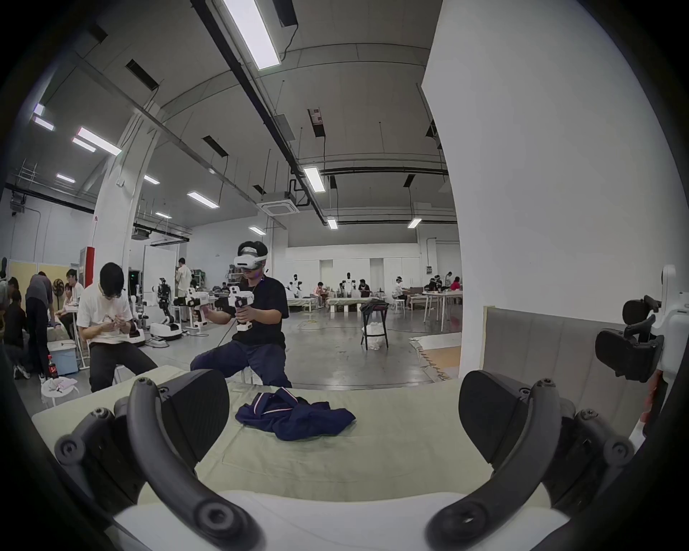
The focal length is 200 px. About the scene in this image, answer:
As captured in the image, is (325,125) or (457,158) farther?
(325,125)

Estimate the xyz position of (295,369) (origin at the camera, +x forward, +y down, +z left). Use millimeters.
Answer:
(2319, 1156, 608)

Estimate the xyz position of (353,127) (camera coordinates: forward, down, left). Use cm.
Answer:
(478.4, -421.3, -24.7)

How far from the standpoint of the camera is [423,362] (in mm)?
2271

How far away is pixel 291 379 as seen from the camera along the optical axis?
2.043 meters

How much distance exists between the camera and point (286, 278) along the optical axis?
918.6cm

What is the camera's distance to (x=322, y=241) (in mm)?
9334

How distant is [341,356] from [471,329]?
2.006 m

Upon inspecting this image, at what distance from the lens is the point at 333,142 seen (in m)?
5.421

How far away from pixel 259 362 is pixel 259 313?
317 mm

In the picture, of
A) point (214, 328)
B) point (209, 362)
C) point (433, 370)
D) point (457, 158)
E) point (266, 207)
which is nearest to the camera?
point (209, 362)

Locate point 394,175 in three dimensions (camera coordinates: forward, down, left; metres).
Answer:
(7.655, -4.164, -2.073)

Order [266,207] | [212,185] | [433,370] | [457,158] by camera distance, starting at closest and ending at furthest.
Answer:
[457,158]
[433,370]
[266,207]
[212,185]

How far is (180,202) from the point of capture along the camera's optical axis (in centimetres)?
747.3

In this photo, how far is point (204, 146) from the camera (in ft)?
14.865

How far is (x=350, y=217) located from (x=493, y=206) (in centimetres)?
948.3

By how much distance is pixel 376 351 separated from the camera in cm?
295.6

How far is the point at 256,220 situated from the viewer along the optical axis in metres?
9.972

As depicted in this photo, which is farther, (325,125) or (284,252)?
(284,252)

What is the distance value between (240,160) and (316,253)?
5.157m

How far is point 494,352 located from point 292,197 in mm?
5804

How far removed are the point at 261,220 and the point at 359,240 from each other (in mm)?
5249
